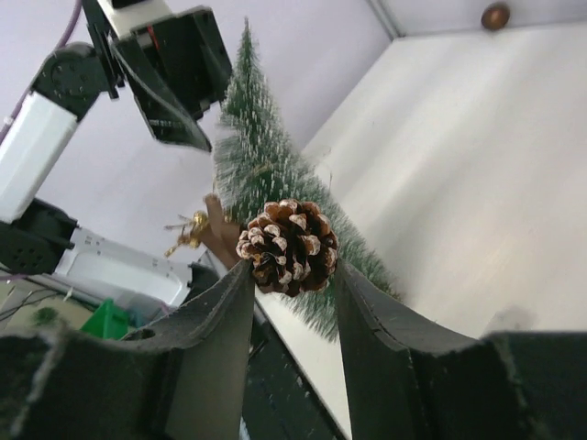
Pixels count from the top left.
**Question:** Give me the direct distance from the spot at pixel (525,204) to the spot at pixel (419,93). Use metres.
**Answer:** 0.371 metres

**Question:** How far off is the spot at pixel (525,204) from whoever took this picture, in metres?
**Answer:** 0.461 metres

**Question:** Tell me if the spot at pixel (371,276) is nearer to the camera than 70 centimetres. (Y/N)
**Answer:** Y

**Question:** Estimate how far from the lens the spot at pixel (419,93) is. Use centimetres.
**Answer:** 73.8 centimetres

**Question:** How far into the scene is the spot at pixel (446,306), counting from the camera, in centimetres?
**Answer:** 46.0 centimetres

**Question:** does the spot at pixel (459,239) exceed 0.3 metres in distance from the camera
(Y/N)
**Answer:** Y

